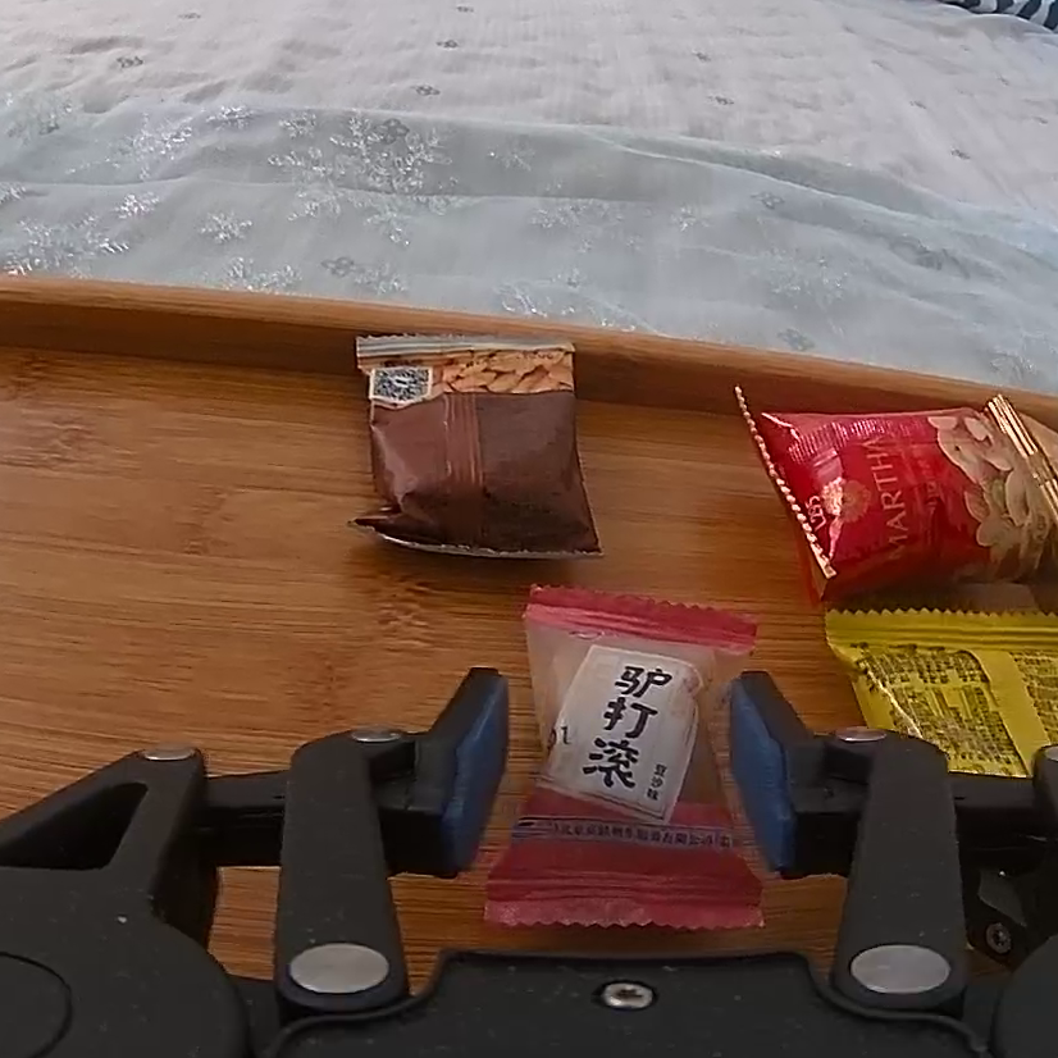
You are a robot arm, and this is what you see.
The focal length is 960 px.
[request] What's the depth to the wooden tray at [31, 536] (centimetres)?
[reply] About 18 cm from the camera.
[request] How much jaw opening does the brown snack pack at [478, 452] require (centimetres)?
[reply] It measures about 5 cm.
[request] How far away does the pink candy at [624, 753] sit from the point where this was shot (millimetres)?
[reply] The camera is 156 mm from the pink candy at [624, 753].
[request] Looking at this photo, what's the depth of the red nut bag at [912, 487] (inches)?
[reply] Maybe 8 in.
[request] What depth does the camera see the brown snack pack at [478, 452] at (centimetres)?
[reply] Estimated at 21 cm.
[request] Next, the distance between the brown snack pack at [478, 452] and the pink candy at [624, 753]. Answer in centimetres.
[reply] Just about 8 cm.
